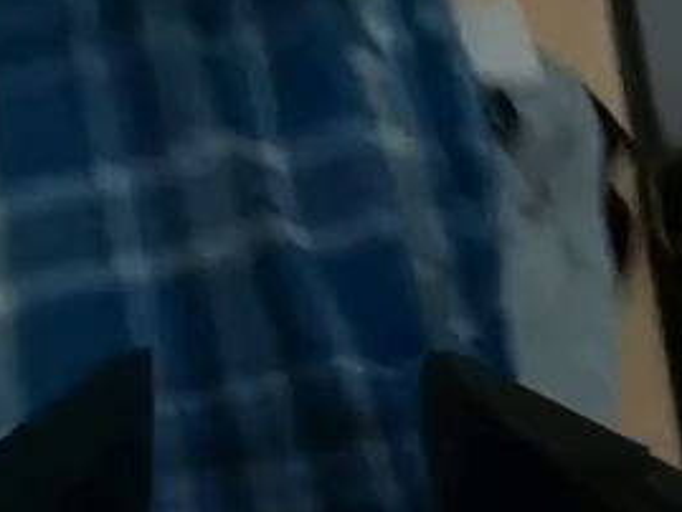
Along the camera's viewing axis, the spot at (x=82, y=41) is eighteen centimetres out.
The vector from the spot at (x=333, y=378) to the spot at (x=82, y=41) has a length of ten centimetres.
Taking depth into account, the spot at (x=46, y=259) and the spot at (x=325, y=143) are six centimetres apart.
The spot at (x=333, y=378) lies at roughly sixteen centimetres from the camera.
Along the camera's viewing axis, the spot at (x=333, y=449) is sixteen centimetres out.
The z-distance from the camera to the spot at (x=264, y=424) is sixteen centimetres.
